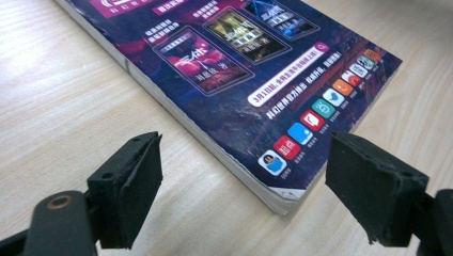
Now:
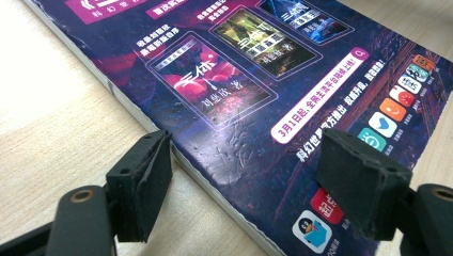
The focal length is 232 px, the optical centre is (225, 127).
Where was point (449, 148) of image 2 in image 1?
[437, 135]
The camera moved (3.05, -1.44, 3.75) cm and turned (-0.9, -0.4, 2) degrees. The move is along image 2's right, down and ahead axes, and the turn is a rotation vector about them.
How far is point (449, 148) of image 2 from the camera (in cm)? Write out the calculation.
Same point in image 1: (437, 135)
Lens distortion: small
With the camera's turn undone = (437, 135) rotated by (0.9, 0.4, -2) degrees = (440, 124)
Shift in y = 124 - 148 = -24 px
Pixels from centre = 124 - 127 = -3 px
Depth = (focal length × move down - pixels from centre × move ahead) / shift = (232 × (-1.44) - (-3) × 3.75) / (-24) = (-334.08 - (-11.25)) / (-24) = -322.83 / (-24) = 13.5 cm
